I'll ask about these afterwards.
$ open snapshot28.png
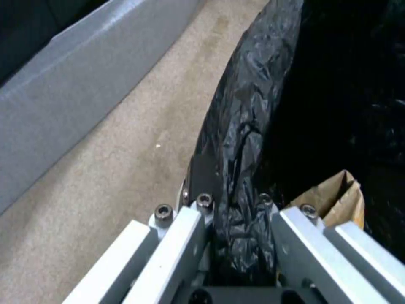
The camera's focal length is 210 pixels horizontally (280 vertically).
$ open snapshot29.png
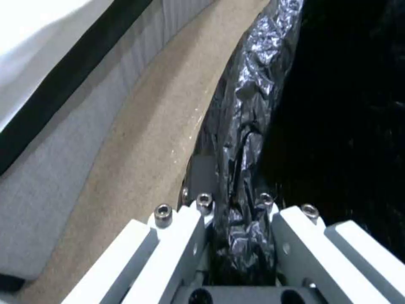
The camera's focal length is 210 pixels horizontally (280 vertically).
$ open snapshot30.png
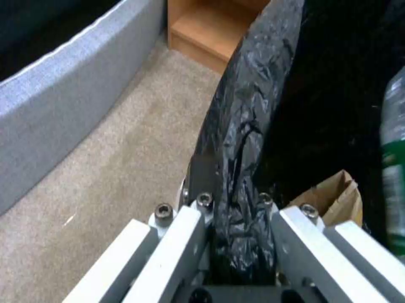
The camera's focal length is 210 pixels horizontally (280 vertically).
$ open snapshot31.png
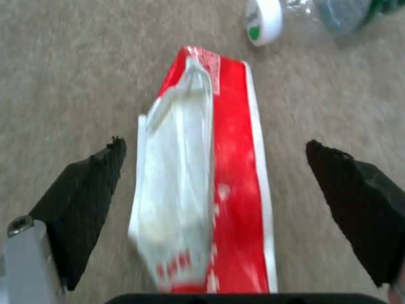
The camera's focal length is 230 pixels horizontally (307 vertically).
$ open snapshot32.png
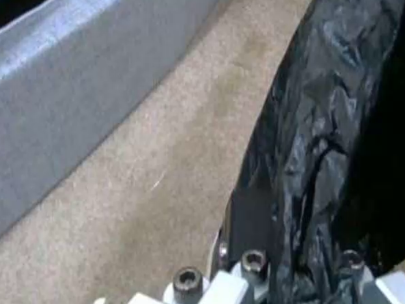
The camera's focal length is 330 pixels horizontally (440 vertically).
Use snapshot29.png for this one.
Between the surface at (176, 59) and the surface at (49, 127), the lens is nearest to the surface at (49, 127).
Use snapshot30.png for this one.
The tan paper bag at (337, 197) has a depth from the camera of 21 cm.
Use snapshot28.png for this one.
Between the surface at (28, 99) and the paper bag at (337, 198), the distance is 50 cm.
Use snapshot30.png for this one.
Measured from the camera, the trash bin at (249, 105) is 11 cm away.
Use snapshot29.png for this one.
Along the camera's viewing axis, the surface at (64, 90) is 34 cm out.
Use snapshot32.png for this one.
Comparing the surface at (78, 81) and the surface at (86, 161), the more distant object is the surface at (86, 161).
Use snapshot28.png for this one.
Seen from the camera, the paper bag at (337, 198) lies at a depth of 22 cm.
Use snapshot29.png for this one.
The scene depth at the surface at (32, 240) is 37 cm.
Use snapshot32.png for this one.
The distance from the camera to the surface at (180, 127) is 58 cm.
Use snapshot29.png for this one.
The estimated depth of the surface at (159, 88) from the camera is 64 cm.
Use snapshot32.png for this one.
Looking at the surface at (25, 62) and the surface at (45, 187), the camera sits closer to the surface at (25, 62).
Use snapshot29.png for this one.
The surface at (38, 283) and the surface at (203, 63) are 61 cm apart.
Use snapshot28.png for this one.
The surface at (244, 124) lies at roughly 11 cm from the camera.
